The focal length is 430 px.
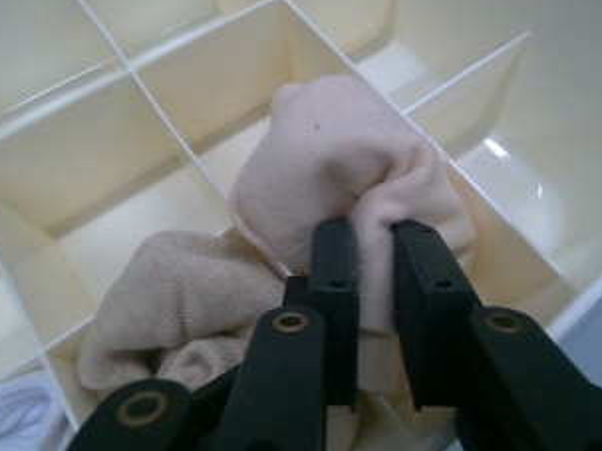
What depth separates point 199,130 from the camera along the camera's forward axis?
17.4 centimetres

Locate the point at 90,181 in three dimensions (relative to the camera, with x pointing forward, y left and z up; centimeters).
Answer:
(16.0, 7.6, 1.6)

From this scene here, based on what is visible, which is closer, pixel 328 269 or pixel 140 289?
pixel 328 269

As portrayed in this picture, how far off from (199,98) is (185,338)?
97mm

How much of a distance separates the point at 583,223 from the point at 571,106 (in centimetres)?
4.2

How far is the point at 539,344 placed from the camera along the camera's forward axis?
59 mm

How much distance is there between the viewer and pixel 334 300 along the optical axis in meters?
0.072

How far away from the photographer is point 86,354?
3.93 inches

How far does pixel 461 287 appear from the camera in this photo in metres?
0.069

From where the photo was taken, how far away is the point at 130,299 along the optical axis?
0.098 m

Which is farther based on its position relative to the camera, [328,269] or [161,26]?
[161,26]

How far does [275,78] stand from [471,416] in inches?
5.80

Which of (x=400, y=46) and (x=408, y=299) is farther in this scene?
(x=400, y=46)

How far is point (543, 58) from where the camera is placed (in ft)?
0.458

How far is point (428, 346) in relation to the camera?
0.071 meters

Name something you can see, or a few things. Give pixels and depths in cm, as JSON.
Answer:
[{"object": "beige cloth", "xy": [344, 161], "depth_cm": 9.3}]

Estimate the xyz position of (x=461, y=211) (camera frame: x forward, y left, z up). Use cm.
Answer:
(9.8, -3.7, 0.3)

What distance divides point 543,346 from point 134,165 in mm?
150
